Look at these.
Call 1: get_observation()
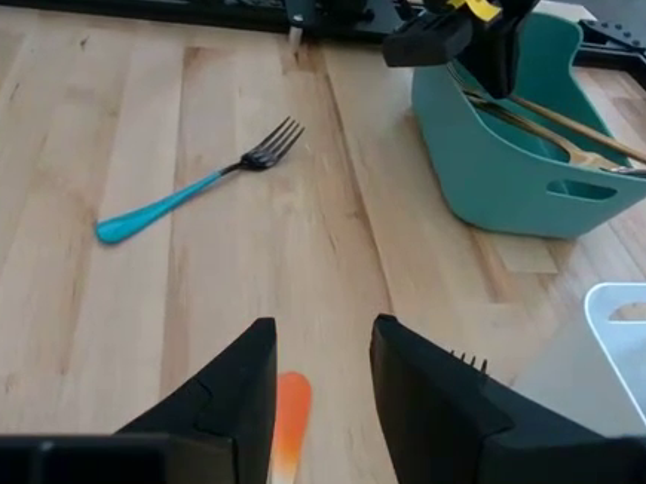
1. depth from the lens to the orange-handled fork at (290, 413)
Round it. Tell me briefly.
24 centimetres.
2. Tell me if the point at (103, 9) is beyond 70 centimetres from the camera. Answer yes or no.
No.
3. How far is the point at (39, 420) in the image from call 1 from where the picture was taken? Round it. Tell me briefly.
About 21 centimetres.
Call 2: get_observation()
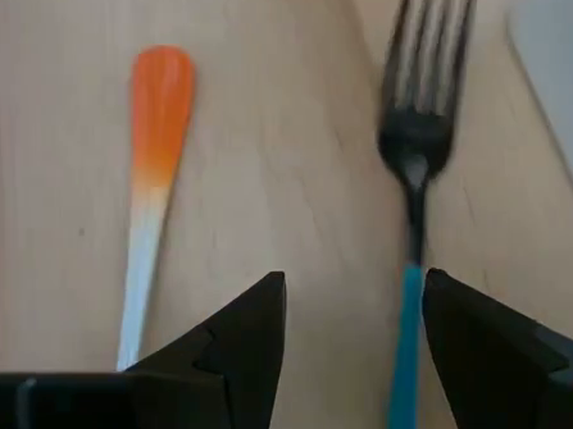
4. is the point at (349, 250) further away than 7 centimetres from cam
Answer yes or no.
Yes.
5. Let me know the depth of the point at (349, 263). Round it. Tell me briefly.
Close to 13 centimetres.
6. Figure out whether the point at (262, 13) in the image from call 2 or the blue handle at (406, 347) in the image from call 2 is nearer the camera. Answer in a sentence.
The closer one is the blue handle at (406, 347) in the image from call 2.
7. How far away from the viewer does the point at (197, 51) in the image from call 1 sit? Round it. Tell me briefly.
45 centimetres from the camera.
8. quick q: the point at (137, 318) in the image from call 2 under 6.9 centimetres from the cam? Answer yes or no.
No.
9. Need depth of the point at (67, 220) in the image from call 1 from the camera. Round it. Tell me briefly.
29 centimetres.
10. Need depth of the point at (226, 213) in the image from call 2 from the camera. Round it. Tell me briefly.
About 13 centimetres.
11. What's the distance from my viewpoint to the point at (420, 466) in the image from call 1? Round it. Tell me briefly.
Somewhere near 8 centimetres.
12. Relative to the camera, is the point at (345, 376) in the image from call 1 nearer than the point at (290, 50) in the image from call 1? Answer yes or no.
Yes.
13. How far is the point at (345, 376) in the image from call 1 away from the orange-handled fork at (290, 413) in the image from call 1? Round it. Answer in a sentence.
It's about 4 centimetres.
